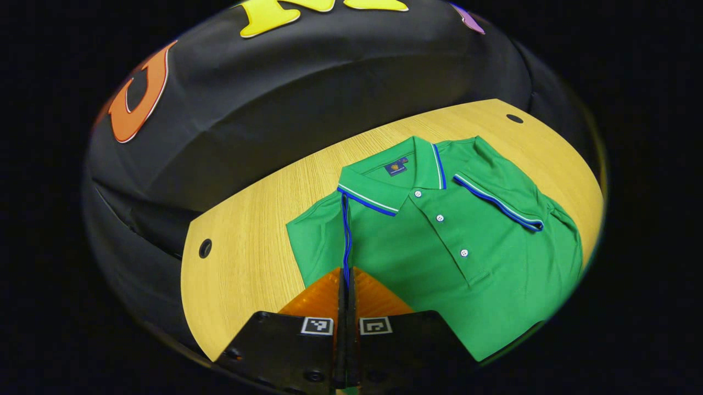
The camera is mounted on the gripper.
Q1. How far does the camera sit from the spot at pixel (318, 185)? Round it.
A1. 28 cm

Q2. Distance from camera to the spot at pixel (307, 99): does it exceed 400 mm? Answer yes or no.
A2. no

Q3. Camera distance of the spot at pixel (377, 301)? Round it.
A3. 9 cm

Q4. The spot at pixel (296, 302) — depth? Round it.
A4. 9 cm

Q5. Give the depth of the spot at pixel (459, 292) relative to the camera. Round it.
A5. 12 cm

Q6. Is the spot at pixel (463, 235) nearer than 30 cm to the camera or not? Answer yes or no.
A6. yes

